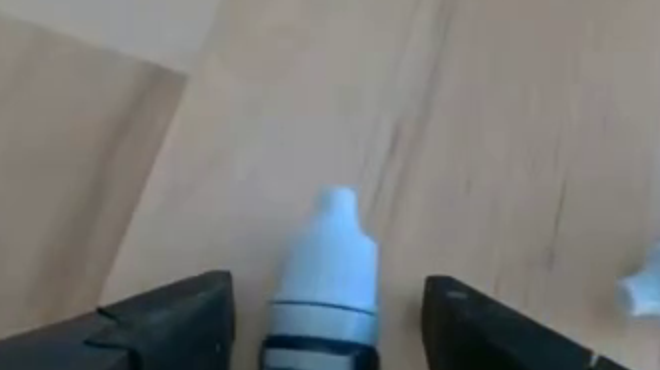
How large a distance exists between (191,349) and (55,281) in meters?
0.036

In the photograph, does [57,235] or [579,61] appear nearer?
[57,235]

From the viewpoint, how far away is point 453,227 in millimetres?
112

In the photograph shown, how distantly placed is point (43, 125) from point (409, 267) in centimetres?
6.6

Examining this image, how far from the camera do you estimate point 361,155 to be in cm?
11.3

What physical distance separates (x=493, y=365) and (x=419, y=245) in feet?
0.105

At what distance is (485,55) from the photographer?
12.2 cm

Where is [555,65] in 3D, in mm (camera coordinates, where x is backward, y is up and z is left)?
(-123, 22, -41)

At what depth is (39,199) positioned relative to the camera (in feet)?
0.339

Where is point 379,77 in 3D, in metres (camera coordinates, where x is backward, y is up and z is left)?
(-0.117, 0.019, -0.008)

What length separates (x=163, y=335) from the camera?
7.2 cm

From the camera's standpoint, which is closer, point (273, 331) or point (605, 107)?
point (273, 331)

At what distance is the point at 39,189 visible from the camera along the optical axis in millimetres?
104

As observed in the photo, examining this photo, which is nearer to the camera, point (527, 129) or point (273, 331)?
point (273, 331)

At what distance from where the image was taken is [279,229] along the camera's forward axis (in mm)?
108

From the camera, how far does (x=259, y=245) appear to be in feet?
0.350

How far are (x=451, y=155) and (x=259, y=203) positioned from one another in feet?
0.113

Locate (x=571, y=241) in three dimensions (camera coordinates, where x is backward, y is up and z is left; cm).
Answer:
(-11.4, -1.0, -4.1)

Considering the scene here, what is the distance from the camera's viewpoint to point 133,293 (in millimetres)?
102

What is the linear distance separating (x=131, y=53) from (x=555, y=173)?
0.254ft

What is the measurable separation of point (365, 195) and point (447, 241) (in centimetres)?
1.6
